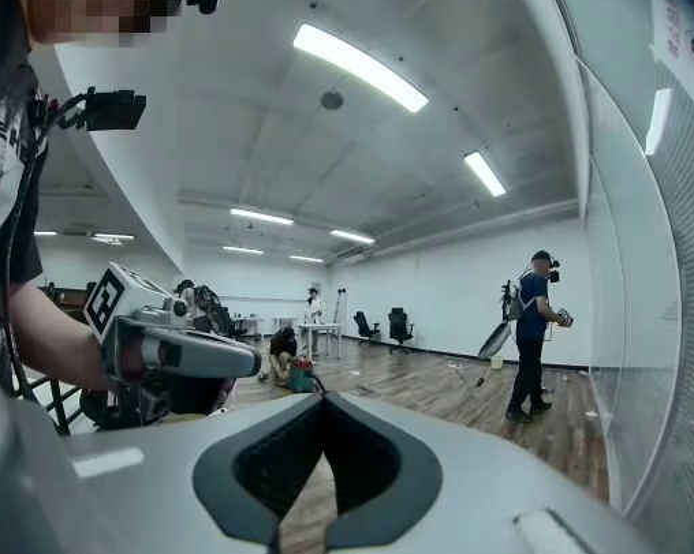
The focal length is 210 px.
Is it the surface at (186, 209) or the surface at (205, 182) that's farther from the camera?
The surface at (186, 209).
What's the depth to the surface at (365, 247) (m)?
About 6.49 metres.
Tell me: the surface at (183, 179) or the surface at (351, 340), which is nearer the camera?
The surface at (183, 179).
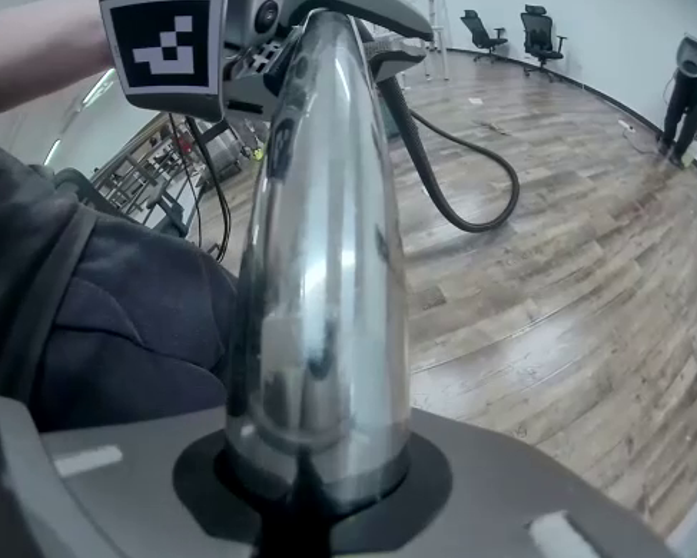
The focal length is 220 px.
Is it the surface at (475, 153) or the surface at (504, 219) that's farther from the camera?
The surface at (475, 153).
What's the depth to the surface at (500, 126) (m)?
About 1.45 metres.
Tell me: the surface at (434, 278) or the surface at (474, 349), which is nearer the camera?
The surface at (474, 349).
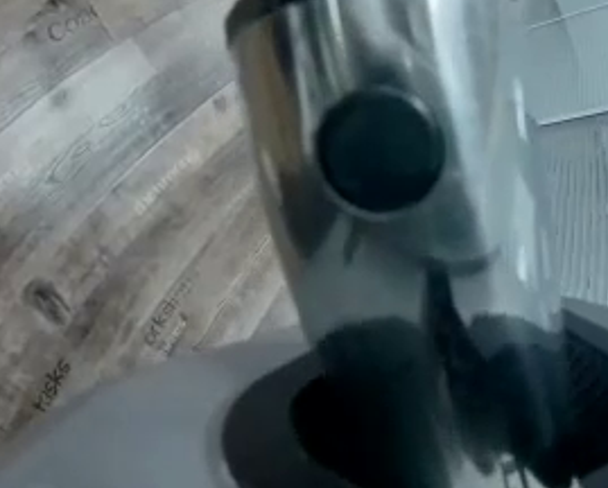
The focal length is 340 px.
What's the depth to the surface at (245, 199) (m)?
About 0.81 metres.
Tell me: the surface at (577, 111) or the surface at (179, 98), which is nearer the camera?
The surface at (179, 98).
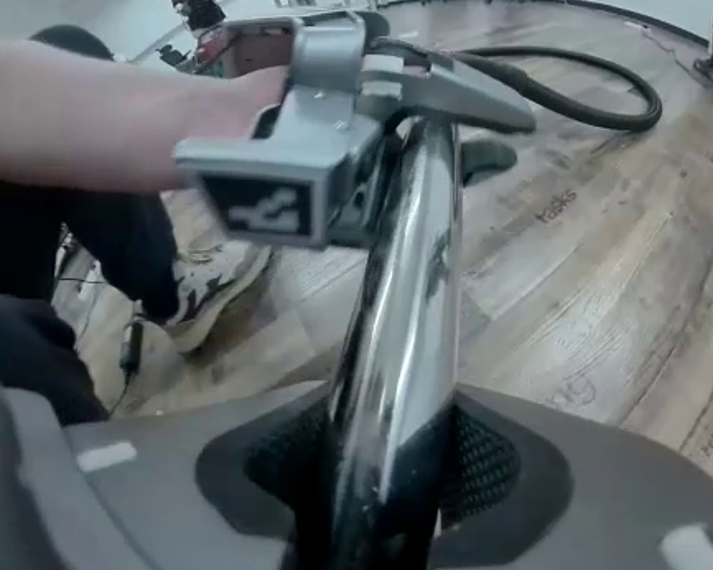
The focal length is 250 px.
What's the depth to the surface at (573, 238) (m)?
About 0.28 metres.
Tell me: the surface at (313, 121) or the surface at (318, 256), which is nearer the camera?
The surface at (313, 121).
